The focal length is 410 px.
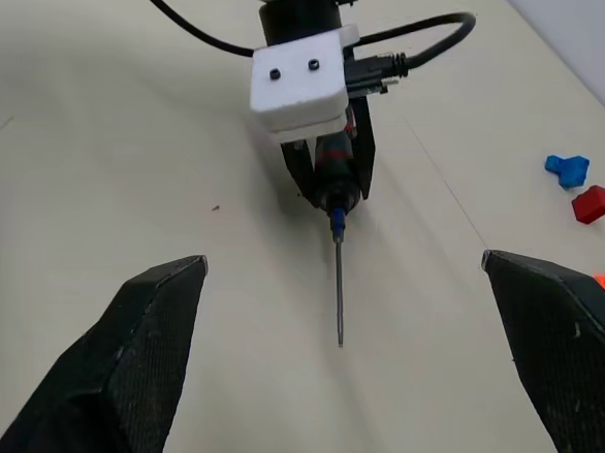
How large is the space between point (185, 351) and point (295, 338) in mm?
170

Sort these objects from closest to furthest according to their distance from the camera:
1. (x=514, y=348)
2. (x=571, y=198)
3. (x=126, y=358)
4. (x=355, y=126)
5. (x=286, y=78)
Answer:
(x=126, y=358) < (x=514, y=348) < (x=286, y=78) < (x=355, y=126) < (x=571, y=198)

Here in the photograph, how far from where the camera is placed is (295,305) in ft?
0.861

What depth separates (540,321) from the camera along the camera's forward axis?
0.076 meters

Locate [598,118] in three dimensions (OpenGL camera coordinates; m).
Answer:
(0.424, 0.155, -0.572)

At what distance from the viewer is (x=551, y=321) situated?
0.236 ft

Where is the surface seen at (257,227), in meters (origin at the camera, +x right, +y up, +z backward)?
(-0.031, -0.001, -0.287)

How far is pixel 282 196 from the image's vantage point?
309 millimetres

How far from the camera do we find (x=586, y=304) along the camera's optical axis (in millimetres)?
66

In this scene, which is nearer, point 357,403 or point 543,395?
point 543,395

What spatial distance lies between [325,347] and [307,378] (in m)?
0.023

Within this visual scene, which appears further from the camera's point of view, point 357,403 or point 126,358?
point 357,403

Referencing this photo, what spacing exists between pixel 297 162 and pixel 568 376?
0.714 feet

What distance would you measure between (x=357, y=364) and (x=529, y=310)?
0.619 ft

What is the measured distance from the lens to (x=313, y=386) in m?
0.239

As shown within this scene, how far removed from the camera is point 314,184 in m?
0.279

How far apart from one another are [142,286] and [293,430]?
18.2 cm

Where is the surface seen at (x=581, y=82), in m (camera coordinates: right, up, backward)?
(0.429, 0.222, -0.614)

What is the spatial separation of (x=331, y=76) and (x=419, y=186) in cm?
21.7

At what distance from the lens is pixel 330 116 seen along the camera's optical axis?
0.186 m

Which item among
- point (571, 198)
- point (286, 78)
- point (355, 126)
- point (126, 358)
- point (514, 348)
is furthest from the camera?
point (571, 198)

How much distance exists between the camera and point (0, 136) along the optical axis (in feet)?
0.879

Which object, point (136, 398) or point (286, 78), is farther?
point (286, 78)
